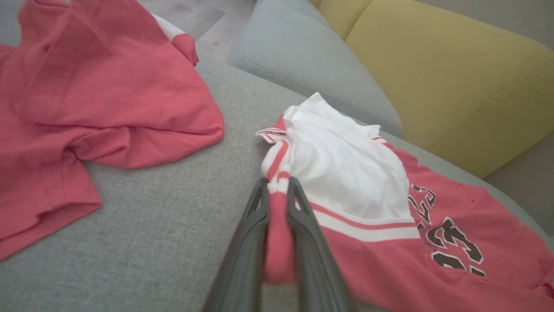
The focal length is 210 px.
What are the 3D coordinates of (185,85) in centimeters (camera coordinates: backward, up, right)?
(-19.0, 7.3, -8.3)

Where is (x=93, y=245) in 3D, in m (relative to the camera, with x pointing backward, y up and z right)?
(-0.114, -0.045, -0.103)

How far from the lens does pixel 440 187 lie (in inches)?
10.75

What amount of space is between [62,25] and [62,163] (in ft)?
0.30

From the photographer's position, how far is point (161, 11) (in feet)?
4.42

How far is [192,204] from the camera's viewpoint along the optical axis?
0.15m

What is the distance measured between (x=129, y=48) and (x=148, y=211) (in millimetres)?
137

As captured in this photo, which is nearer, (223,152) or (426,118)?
(223,152)

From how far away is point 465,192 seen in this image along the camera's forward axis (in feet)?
0.94

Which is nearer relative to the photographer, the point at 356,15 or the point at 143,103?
the point at 143,103

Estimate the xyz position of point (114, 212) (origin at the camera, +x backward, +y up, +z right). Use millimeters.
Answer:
(-128, -29, -100)

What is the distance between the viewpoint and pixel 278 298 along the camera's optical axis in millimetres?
135

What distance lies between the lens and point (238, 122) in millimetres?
231

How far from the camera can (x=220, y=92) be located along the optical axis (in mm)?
265

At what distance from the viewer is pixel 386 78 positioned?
87.2 cm

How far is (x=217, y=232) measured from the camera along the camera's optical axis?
145 mm

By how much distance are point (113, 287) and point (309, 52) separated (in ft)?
2.24

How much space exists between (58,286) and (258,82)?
319mm

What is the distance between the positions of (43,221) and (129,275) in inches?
2.22

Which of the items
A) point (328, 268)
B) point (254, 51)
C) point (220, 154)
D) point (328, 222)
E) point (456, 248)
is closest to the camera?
point (328, 268)

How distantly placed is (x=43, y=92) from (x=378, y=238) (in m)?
0.24

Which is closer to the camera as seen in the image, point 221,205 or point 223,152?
point 221,205

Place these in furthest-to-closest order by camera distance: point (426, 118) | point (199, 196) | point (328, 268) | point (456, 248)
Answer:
point (426, 118)
point (456, 248)
point (199, 196)
point (328, 268)
